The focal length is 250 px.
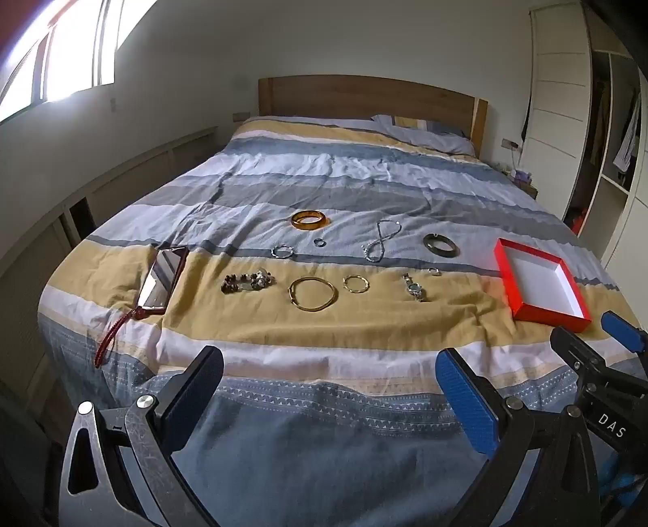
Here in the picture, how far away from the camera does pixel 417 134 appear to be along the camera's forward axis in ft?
4.84

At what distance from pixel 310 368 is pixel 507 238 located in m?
0.59

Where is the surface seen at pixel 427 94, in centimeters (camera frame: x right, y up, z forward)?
(76.3, 141.2, 145.6)

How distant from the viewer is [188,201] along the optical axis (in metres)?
0.62

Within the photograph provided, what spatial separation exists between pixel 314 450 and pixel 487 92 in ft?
8.01

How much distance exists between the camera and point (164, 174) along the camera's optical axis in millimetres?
1354

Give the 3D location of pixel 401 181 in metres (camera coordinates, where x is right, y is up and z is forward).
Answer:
(0.249, 0.324, 0.797)

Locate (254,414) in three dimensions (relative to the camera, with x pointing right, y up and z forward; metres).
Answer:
(-0.074, -0.137, 0.211)

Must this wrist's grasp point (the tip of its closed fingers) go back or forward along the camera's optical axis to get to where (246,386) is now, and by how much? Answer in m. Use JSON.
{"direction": "forward", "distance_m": 0.103}

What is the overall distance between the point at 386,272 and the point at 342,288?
0.287 ft

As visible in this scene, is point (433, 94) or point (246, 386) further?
point (433, 94)

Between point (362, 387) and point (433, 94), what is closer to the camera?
point (362, 387)

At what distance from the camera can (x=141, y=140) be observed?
1044mm

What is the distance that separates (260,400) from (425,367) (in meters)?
0.18

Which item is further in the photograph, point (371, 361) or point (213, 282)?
point (213, 282)

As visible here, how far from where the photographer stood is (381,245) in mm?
471

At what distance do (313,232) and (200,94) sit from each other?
1951mm

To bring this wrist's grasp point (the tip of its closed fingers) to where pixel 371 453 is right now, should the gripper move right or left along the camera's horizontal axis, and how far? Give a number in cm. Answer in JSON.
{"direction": "right", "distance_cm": 4.1}

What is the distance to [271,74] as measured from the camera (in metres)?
1.50

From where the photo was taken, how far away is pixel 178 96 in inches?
47.21

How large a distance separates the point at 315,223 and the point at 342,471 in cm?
45.0

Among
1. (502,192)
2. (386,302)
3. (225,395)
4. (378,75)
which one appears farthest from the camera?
(378,75)

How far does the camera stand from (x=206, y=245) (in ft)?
1.43

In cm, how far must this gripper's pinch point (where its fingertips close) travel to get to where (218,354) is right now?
5.8

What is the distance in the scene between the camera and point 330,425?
215 mm

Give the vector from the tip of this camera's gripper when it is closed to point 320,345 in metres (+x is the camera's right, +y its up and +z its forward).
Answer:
(-0.011, -0.049, 0.163)

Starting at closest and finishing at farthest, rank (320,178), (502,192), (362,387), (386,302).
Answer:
(362,387) → (386,302) → (320,178) → (502,192)
